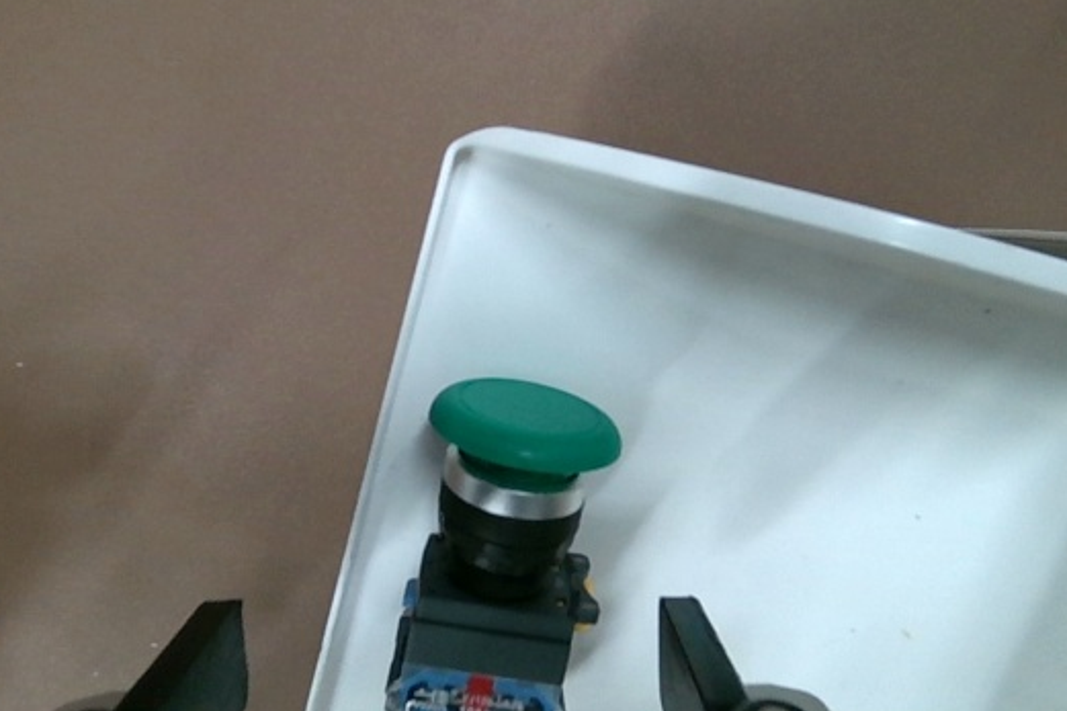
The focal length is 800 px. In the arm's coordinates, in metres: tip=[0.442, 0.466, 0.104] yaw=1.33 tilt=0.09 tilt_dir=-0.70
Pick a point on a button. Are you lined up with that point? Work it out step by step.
Button: at (502, 554)
Spot straight below the gripper: (450, 619)
Offset right in the image ≈ 0.012 m
Offset up in the image ≈ 0.018 m
Image right, in the arm's axes = (cos(yaw), sin(yaw)) = (cos(1.33), sin(1.33)) = (0.238, 0.971)
Image up, in the arm's axes = (-sin(yaw), cos(yaw)) = (-0.971, 0.238)
Move = offset right * image right + offset up * image up = 0.012 * (0.238, 0.971) + 0.018 * (-0.971, 0.238) = (-0.015, 0.016) m
Target = tip + move = (0.442, 0.466) + (-0.015, 0.016) = (0.427, 0.482) m
Length of the move = sqrt((-0.015)^2 + 0.016^2) = 0.022 m
Lined up (within 0.02 m)? 0.022 >= 0.02, so no
